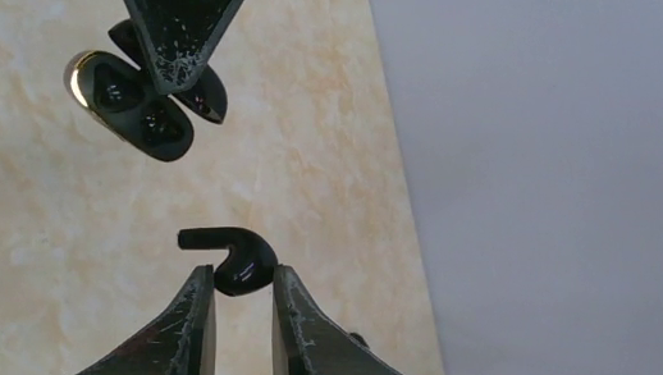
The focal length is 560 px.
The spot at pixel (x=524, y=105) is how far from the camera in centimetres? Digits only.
59.6
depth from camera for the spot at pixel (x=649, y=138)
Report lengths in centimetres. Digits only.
52.8
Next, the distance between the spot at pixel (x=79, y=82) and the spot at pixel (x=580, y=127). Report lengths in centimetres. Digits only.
49.9
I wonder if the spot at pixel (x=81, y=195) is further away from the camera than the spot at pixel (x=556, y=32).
Nope.
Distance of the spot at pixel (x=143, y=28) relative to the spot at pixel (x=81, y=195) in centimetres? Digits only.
27.0
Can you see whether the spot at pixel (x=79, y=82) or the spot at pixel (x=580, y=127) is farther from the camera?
spot at pixel (x=580, y=127)
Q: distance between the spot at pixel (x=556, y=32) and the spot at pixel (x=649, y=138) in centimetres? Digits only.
13.0
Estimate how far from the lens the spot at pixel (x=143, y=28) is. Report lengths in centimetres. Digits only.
16.8
